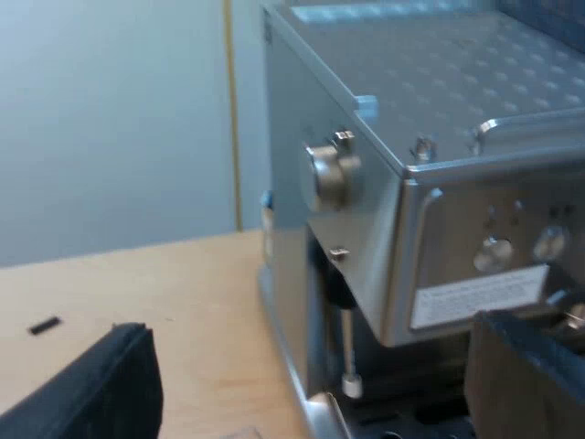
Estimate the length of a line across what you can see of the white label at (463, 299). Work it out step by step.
Real size ≈ 6.6 cm
Edge pixels: (413, 309), (542, 284)
Apparent size = √((542 - 413)² + (309 - 284)²) = 131 px
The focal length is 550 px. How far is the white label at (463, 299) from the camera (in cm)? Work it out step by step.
Distance from the camera = focal length · real size / apparent size = 550 · 6.6 / 131 = 27.7 cm
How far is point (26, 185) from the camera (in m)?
1.020
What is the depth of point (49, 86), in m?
0.957
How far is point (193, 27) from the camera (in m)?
0.977
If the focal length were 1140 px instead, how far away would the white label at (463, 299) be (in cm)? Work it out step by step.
Distance from the camera = focal length · real size / apparent size = 1140 · 6.6 / 131 = 57.4 cm
